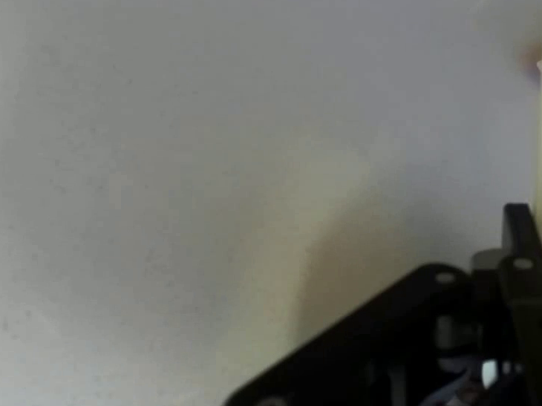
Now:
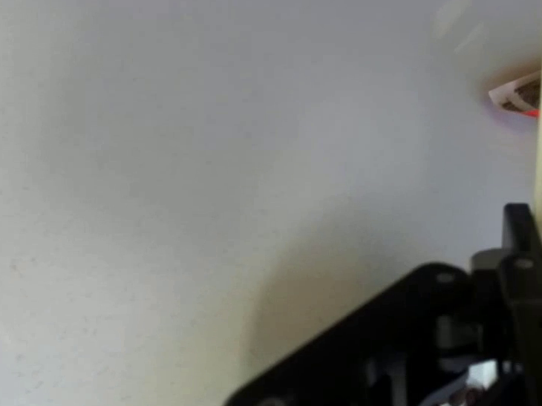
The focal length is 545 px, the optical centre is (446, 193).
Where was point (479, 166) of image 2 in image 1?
[532, 151]
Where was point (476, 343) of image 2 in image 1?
on the gripper
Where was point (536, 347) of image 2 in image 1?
on the gripper
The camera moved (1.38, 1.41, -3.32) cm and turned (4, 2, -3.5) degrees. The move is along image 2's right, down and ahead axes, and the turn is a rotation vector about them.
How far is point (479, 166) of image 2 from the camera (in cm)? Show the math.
Match in image 1: (532, 151)
Lens distortion: small
Without the rotation = (532, 151) rotated by (-4, -2, 3.5) degrees = (514, 194)
Parallax in x = 514 − 479 = 35 px
Pixels from centre = 514 − 446 = 68 px
Depth = (focal length × move right − pixels from centre × move ahead) / parallax = (545 × 1.38 − 68 × (-3.32)) / 35 = (752.1 − (-225.76)) / 35 = 977.86 / 35 = 27.9 cm
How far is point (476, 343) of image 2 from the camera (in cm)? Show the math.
Match in image 1: it moves with the camera, so can't triangulate
Depth ≈ 12.2 cm
